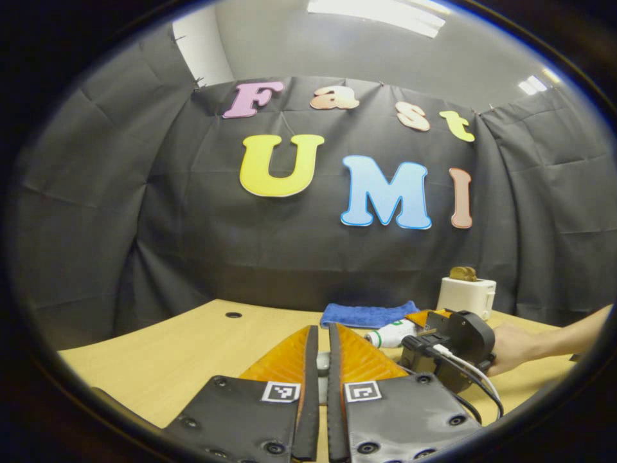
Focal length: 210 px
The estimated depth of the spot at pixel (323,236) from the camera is 0.756 m.
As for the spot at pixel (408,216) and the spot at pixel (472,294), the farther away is the spot at pixel (408,216).
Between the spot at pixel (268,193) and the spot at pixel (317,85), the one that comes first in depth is the spot at pixel (268,193).
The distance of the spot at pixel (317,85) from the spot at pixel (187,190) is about 0.952 m.
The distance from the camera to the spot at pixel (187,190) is 0.773 m.
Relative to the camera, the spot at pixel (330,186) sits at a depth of 0.784 m.
